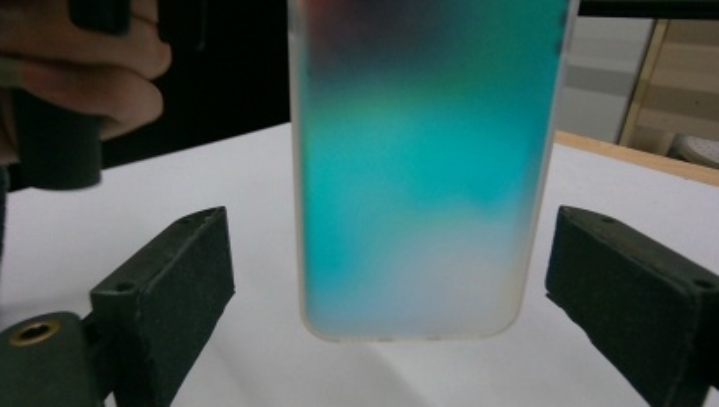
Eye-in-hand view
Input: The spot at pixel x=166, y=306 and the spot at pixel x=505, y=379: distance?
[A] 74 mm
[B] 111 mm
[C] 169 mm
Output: C
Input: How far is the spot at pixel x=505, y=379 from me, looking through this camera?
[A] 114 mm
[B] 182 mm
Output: B
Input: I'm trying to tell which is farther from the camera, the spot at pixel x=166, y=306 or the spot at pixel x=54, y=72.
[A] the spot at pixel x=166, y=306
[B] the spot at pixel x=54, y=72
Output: B
